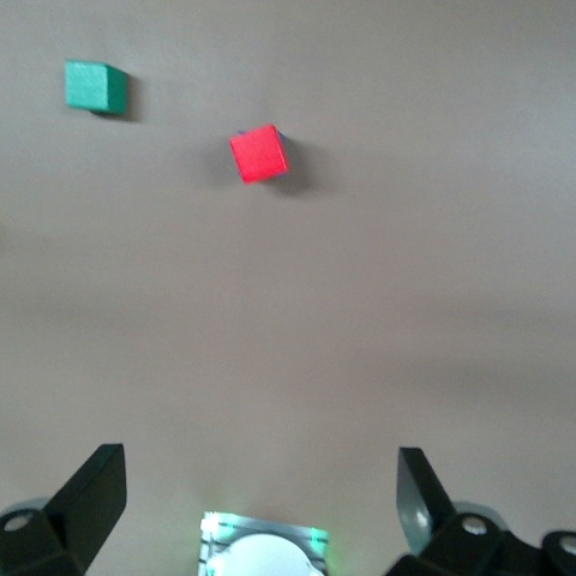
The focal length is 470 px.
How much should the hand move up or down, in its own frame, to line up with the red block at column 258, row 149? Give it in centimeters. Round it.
17cm up
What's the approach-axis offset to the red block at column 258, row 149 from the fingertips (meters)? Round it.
0.35m
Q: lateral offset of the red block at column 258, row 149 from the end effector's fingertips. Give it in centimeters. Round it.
3cm to the left
